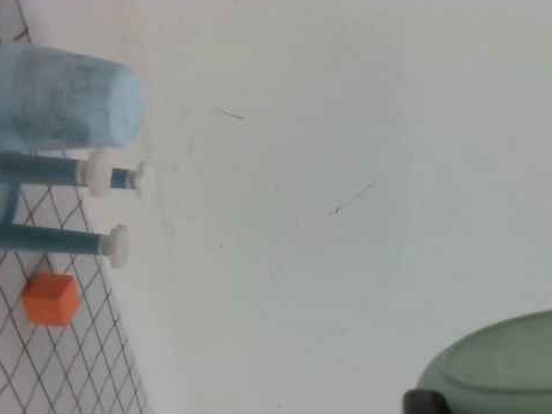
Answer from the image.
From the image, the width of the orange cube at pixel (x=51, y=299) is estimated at 5 centimeters.
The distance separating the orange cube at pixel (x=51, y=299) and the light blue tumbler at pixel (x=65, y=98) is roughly 24 centimeters.
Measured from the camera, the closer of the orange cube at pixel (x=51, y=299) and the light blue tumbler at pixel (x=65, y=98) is the light blue tumbler.
